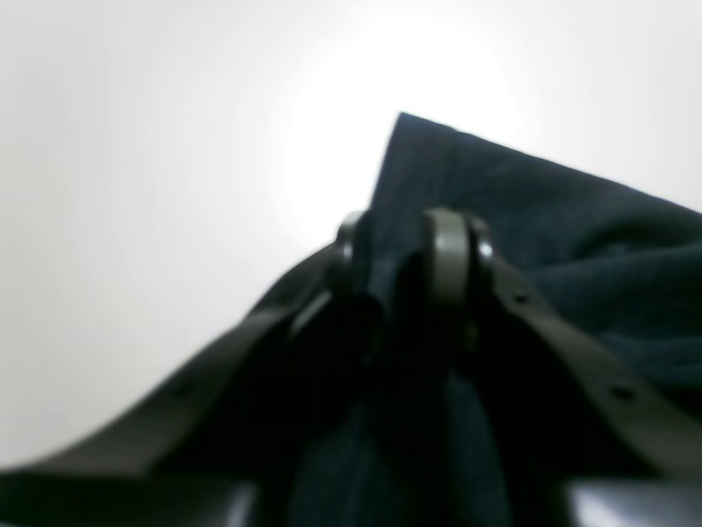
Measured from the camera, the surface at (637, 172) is six inches away.
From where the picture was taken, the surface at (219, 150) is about five inches away.
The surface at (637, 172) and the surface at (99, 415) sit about eight inches from each other.
